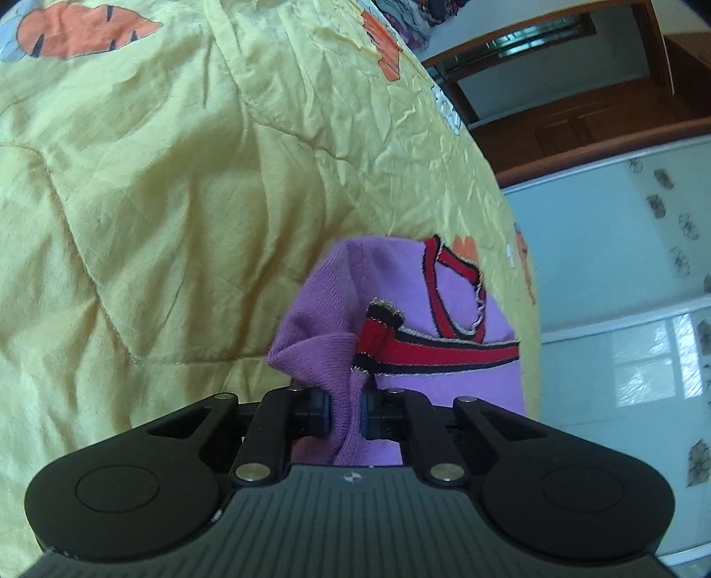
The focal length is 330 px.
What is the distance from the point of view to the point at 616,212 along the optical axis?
95.4cm

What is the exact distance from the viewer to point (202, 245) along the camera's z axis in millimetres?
130

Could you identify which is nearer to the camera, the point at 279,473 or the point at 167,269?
the point at 279,473

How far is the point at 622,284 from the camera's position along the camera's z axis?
0.842 meters

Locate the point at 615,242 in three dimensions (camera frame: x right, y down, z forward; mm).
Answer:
(974, -202, 918)

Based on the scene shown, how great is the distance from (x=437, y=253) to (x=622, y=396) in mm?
884

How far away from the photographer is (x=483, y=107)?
10.949 ft

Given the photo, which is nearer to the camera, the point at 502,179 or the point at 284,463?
the point at 284,463

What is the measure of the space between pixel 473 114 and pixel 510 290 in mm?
3862

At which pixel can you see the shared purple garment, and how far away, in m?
[400, 285], 0.237 m

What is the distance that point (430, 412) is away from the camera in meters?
0.086

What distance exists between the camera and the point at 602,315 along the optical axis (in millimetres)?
856

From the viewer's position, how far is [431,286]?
0.279 metres

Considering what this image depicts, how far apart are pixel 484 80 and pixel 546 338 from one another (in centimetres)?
354.4

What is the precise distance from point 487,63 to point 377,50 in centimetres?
381.4

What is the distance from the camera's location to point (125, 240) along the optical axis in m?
0.102

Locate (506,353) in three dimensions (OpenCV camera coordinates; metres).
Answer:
(0.221, 0.078, 0.427)
